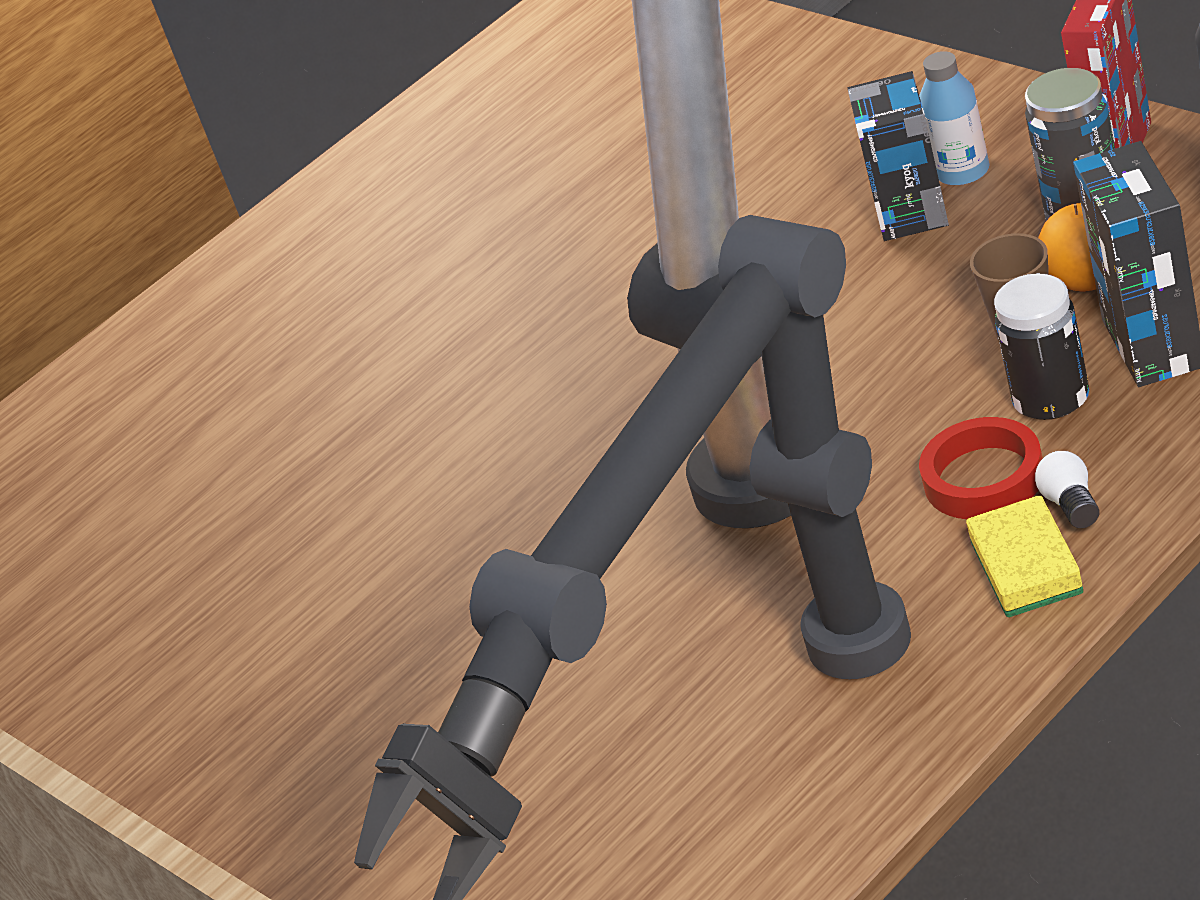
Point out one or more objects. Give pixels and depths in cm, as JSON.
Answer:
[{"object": "sponge", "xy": [1024, 556], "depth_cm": 224.7}, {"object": "bulb", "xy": [1067, 487], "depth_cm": 228.6}]

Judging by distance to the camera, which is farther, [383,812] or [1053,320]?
[1053,320]

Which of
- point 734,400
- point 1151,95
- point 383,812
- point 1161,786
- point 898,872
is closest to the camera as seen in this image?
point 383,812

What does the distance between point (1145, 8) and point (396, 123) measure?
1.91 meters

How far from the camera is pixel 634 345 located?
8.631ft

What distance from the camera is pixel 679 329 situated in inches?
89.87

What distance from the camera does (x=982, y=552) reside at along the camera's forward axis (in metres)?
2.26

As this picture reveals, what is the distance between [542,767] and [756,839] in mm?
201

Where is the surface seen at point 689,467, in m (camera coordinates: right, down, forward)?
(0.075, 0.015, 2.421)

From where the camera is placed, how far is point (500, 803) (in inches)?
74.03

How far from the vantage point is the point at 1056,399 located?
2.38 m

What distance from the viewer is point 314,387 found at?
2708 millimetres

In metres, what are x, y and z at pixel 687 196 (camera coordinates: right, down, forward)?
(0.068, -0.196, 2.229)

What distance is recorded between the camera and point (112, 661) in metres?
2.48

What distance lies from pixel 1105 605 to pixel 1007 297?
287mm

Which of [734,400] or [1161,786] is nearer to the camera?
[734,400]

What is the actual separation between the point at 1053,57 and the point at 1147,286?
2252mm

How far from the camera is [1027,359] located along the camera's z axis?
2360mm
